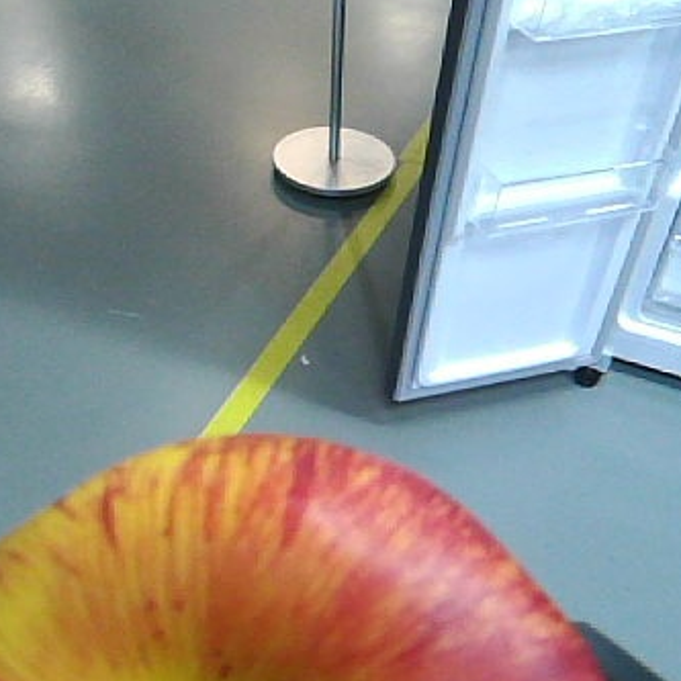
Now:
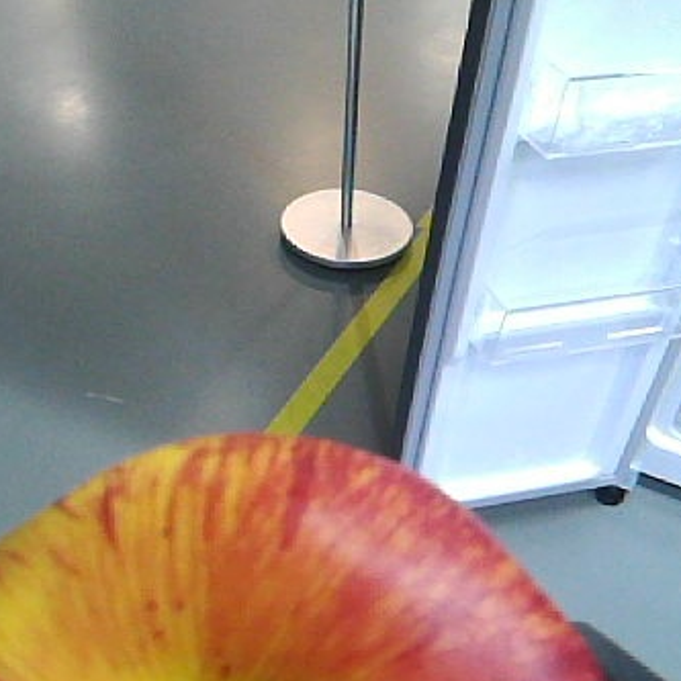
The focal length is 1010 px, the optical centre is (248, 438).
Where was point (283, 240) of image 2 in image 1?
[276, 173]
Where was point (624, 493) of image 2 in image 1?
[599, 376]
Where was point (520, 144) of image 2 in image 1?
[511, 32]
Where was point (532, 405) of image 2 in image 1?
[520, 287]
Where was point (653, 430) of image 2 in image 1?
[623, 316]
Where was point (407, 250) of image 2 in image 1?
[391, 180]
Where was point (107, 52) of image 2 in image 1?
[90, 12]
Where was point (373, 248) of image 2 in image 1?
[360, 177]
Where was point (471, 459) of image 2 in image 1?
[467, 337]
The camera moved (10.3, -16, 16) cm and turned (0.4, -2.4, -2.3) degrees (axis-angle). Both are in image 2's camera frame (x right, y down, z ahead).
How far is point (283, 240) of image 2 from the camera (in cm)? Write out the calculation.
In image 1: (276, 173)
Lens distortion: small
With the camera's turn undone = (276, 173) rotated by (-0.4, 2.4, 2.3) degrees = (329, 182)
Disparity in y = 182 - 240 = -58 px
Pixels from centre = 182 - 438 = -256 px
Depth = (focal length * move down - pixels from centre * move ahead) / disparity = (1010 * (-16) - (-256) * 16) / (-58) = (-16160 - (-4096)) / (-58) = -12064 / (-58) = 208.0 cm
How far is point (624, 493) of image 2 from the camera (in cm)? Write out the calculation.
In image 1: (599, 376)
Lens distortion: small
With the camera's turn undone = (599, 376) rotated by (-0.4, 2.4, 2.3) degrees = (649, 397)
Disparity in y = 397 - 493 = -96 px
Pixels from centre = 397 - 438 = -41 px
Depth = (focal length * move down - pixels from centre * move ahead) / disparity = (1010 * (-16) - (-41) * 16) / (-96) = (-16160 - (-656)) / (-96) = -15504 / (-96) = 161.5 cm
